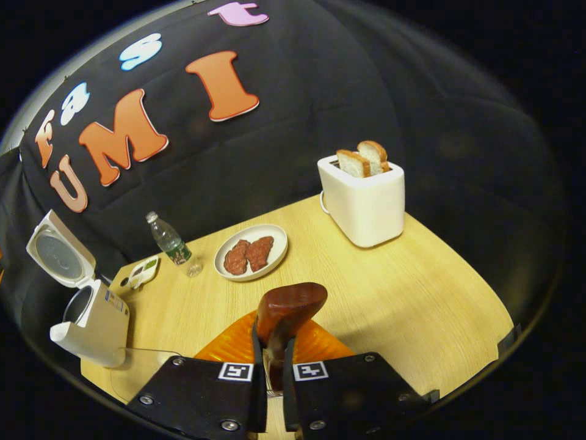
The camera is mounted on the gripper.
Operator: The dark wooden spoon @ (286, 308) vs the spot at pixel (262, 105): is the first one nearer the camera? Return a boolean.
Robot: True
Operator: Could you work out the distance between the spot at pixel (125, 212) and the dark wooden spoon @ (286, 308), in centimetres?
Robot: 82.4 cm.
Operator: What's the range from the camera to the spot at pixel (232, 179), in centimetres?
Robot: 60.8 cm.
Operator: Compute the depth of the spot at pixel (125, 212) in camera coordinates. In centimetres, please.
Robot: 56.8 cm.
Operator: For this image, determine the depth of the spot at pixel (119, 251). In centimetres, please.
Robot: 62.6 cm.
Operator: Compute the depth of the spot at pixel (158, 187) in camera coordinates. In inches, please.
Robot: 22.0 in.
